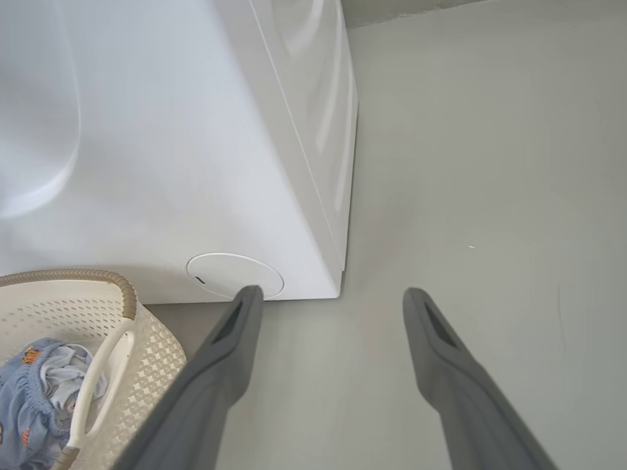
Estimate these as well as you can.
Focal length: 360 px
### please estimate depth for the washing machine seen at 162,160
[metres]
0.260 metres

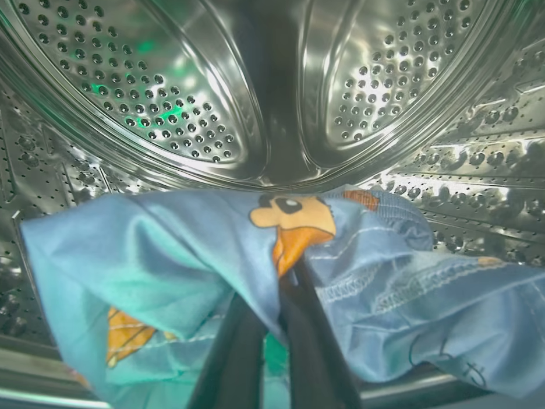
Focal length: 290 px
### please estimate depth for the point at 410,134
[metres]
0.305 metres

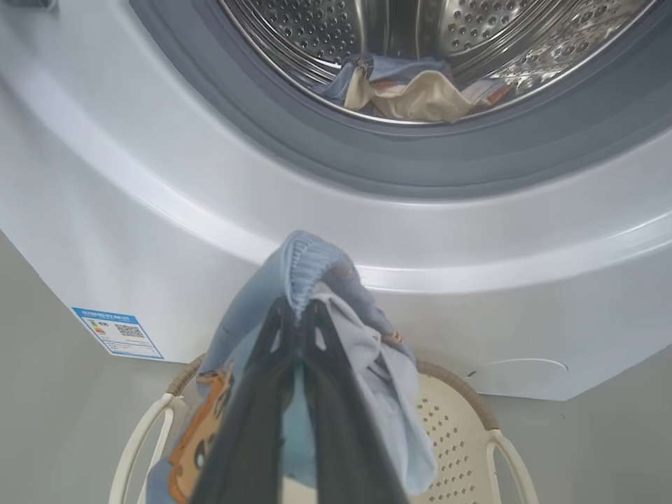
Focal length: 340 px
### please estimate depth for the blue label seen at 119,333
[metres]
0.346 metres

